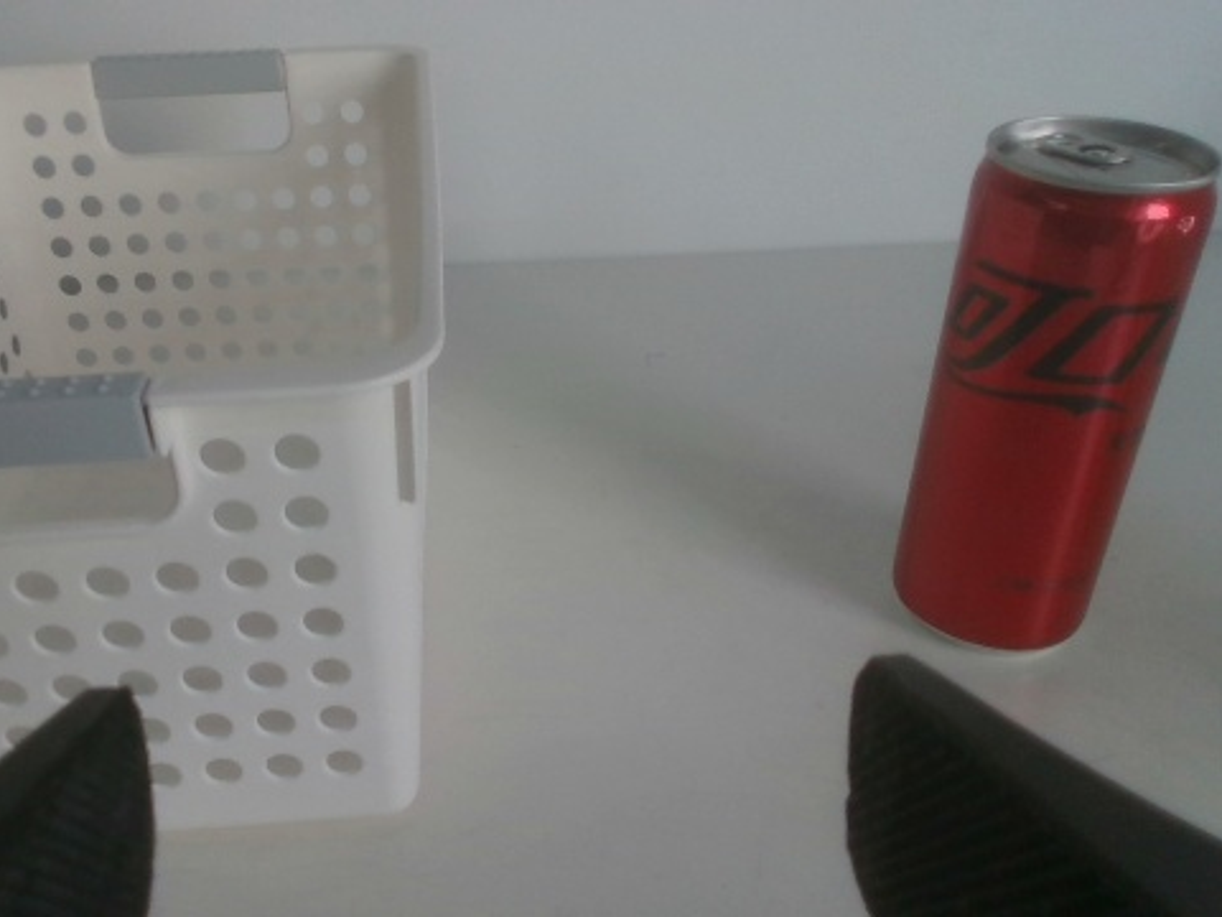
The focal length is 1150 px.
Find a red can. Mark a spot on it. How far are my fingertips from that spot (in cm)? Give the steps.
Where the fingertips would meet: at (513, 758), depth ≈ 11.9 cm
Red can: at (1057, 383), depth ≈ 28.9 cm
Forward = object depth - fingertip depth = 28.9 - 11.9 = 17.0 cm
Right of the fingertips ≈ 14.1 cm
Down from the fingertips ≈ -5.0 cm
Straight-line distance = √(forward² + right² + down²) = √(17.0² + 14.1² + (-5.0)²) = 22.6 cm
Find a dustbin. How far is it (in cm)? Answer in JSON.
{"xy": [67, 459], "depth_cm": 22.7}
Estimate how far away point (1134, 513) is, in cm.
41.0
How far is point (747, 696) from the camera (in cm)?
33.7
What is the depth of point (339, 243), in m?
0.468
